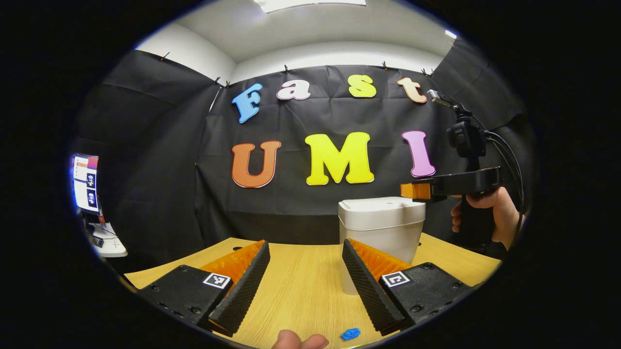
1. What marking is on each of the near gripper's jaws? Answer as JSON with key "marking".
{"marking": "black and white square tag"}
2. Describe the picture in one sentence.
A fisheye view shows a gripper's two jaws over a wooden table with a white bin and a small blue object, a hand holding another device at the right, and colorful letters on a black backdrop.
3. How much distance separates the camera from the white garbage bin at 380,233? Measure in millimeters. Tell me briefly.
Maybe 249 mm.
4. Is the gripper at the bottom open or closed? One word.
Open
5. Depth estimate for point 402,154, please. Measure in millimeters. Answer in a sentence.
Point 402,154 sits about 715 mm away.
